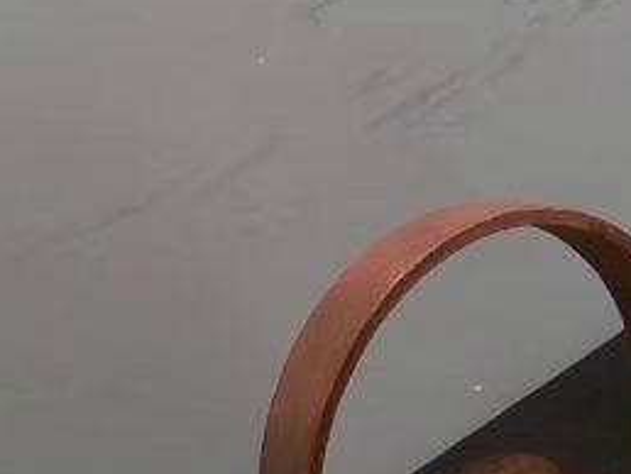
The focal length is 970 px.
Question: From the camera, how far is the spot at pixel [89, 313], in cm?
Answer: 41.0

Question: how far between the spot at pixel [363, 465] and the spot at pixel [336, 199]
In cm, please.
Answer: 13.1

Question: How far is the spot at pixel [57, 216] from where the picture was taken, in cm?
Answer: 39.7

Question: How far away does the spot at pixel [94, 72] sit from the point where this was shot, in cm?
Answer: 39.2

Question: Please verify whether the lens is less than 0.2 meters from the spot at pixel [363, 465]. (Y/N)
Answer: N

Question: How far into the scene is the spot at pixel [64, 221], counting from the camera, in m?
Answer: 0.398

